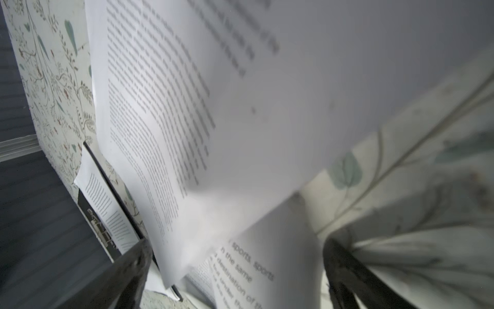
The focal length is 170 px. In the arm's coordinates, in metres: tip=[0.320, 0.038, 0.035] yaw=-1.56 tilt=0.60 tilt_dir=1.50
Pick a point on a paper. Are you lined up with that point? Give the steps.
Paper: pixel (90, 181)
Where the gripper would land if it went straight down: (259, 216)
Gap right in the picture ≈ -0.389 m
Gap up in the picture ≈ -0.119 m, ignoring height (the point only appears above the landing spot because of the viewpoint)
Picture right, in the arm's axes = (cos(yaw), sin(yaw)) = (cos(-1.56), sin(-1.56)) = (0.011, -1.000)
Picture up, in the arm's axes = (-sin(yaw), cos(yaw)) = (1.000, 0.011)
Move = gap right × picture right + gap up × picture up = -0.389 × (0.011, -1.000) + (-0.119) × (1.000, 0.011) = (-0.123, 0.388) m
Goal = tip + move = (0.320, 0.038) + (-0.123, 0.388) = (0.197, 0.426) m
Distance to move = √((-0.123)² + 0.388²) = 0.407 m
Lined up (within 0.02 m)? 0.407 ≥ 0.02, so no
